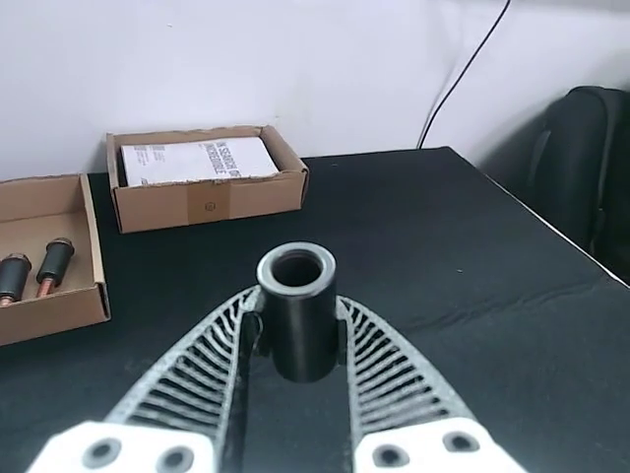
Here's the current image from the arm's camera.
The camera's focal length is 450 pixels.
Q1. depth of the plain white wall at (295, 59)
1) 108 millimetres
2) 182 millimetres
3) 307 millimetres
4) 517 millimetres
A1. 4)

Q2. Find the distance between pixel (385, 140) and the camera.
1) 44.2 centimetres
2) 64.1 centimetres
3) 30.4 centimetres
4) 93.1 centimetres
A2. 2)

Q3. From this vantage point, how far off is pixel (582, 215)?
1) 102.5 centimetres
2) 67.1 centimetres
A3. 2)

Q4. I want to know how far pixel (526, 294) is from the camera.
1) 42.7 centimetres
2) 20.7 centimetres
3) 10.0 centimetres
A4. 1)

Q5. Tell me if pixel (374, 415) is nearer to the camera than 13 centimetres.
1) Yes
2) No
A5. 1)

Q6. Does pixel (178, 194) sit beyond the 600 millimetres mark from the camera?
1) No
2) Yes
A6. 1)

